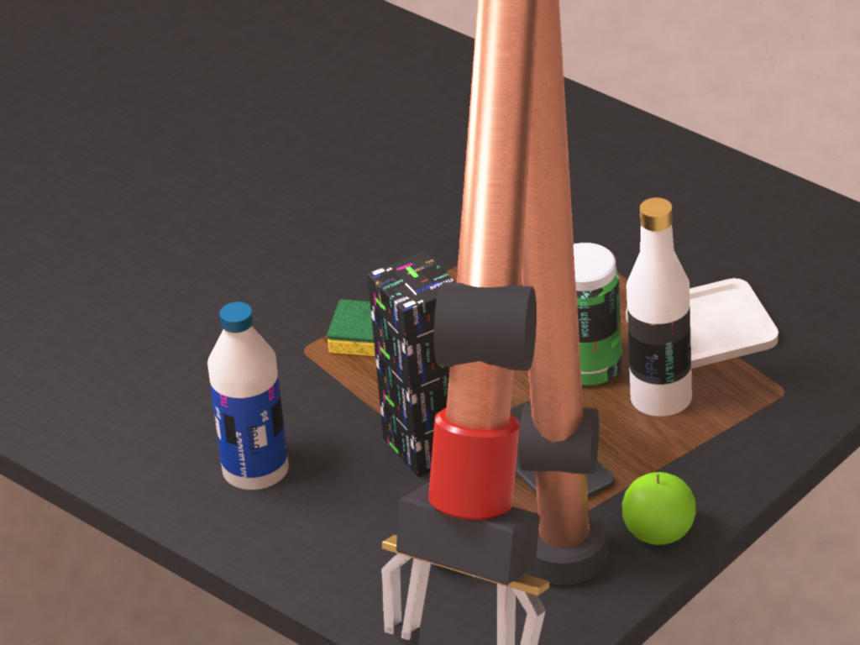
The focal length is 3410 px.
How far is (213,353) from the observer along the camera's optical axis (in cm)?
319.8

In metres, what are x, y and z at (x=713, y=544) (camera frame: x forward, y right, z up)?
(3.165, 0.263, -0.206)

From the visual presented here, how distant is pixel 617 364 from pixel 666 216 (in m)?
0.221

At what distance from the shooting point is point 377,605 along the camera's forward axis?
3129mm

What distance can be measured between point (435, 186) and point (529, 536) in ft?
3.967

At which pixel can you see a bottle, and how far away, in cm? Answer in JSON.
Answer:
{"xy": [658, 318], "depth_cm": 323.6}

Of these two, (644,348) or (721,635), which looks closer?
(644,348)

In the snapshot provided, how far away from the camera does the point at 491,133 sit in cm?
248.2

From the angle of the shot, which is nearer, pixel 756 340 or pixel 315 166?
pixel 756 340

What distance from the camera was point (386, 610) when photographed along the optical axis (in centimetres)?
252.6

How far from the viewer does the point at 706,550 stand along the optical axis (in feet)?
10.364

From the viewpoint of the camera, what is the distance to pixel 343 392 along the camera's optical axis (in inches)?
132.74

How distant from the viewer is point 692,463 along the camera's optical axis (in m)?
3.256

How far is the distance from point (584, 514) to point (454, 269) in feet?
1.573

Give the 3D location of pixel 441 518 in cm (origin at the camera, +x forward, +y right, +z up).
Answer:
(246.3, 0.8, -14.2)

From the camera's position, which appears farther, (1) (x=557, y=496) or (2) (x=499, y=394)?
(1) (x=557, y=496)

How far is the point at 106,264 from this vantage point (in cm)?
356.1

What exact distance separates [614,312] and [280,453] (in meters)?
0.352
